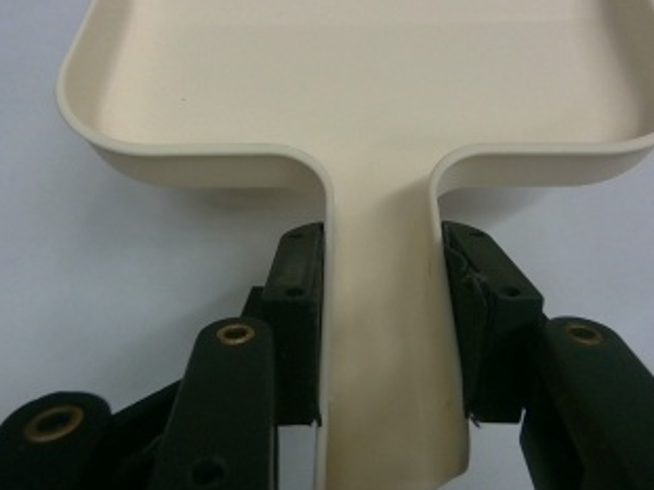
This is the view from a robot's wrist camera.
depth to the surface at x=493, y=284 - 7.3 centimetres
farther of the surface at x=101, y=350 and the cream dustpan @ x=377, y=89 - the surface at x=101, y=350
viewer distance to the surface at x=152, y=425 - 6.5 centimetres
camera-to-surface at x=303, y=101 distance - 13.1 centimetres
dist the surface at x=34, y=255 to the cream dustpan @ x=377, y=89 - 13.9 centimetres
